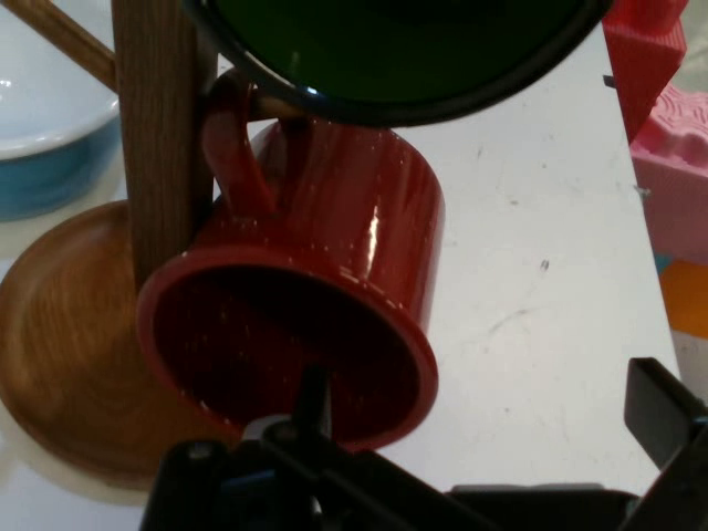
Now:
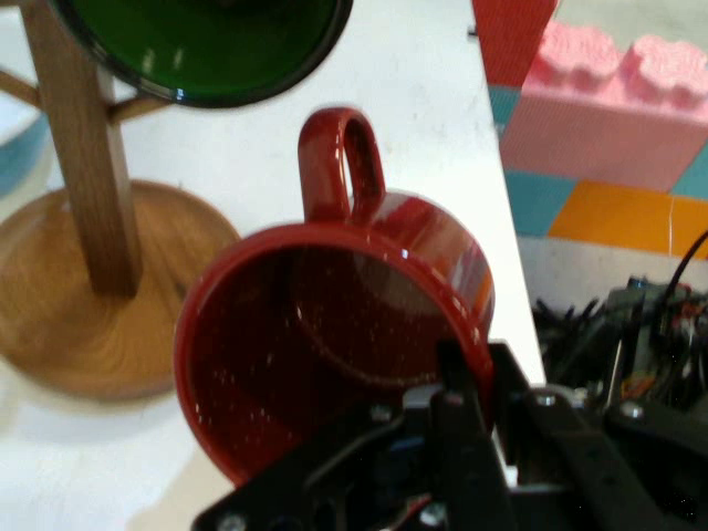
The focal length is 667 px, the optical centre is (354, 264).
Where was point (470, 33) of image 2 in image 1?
[607, 84]
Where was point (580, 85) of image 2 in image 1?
[689, 156]
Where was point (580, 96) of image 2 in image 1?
[689, 168]
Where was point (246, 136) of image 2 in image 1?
hidden
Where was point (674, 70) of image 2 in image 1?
out of view
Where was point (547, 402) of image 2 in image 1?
on the gripper
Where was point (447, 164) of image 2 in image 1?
[583, 228]
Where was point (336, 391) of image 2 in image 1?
out of view
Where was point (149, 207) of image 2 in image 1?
hidden
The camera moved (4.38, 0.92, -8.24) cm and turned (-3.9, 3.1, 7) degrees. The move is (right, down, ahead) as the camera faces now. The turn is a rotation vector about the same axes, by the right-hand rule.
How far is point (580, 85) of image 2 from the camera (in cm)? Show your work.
In image 1: (689, 156)
Lens distortion: small
With the camera's turn undone = (689, 156) rotated by (3.9, -3.1, -7) degrees = (632, 74)
Parallax in x = 632 - 580 = 52 px
Pixels from centre = 632 - 354 = 278 px
Depth = (focal length * move right - pixels from centre * move ahead) / parallax = (667 * 4.38 - 278 * (-8.24)) / 52 = (2921.46 - (-2290.72)) / 52 = 5212.18 / 52 = 100.2 cm
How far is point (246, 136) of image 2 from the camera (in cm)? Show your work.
In image 1: hidden, so can't triangulate
Depth: about 49.0 cm
